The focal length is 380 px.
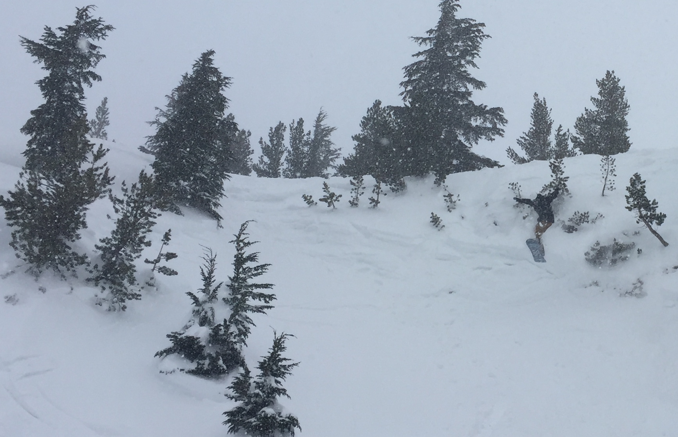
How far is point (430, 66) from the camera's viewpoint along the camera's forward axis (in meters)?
22.5

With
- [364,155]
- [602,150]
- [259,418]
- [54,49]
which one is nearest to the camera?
[259,418]

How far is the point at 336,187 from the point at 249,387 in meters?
15.9

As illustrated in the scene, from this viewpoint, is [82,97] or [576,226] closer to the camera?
[576,226]

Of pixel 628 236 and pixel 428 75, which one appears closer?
pixel 628 236

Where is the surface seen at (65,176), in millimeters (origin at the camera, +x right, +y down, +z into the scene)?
(-6793, -1038, 9352)

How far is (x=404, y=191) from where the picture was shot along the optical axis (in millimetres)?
19578

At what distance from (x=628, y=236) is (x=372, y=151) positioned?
1411 cm

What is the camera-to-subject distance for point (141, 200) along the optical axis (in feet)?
31.6

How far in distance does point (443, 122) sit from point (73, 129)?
17.1 m

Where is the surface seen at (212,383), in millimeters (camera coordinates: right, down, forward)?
(-2564, 3353, 7645)

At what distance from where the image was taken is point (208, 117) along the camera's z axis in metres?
17.8

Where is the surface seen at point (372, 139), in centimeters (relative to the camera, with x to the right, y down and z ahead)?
(214, -499, 2381)

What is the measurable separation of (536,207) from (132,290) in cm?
1424

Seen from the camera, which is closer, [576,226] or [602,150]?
[576,226]

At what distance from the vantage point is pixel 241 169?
3409 centimetres

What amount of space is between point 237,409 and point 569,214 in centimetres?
1375

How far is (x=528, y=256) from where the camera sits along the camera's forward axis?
44.6ft

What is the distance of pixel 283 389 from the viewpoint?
6301 mm

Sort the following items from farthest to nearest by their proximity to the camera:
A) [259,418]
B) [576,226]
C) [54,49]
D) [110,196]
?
[54,49], [576,226], [110,196], [259,418]

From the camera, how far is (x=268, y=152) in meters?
33.8

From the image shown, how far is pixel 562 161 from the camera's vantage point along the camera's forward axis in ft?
48.9

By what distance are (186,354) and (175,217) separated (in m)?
9.65
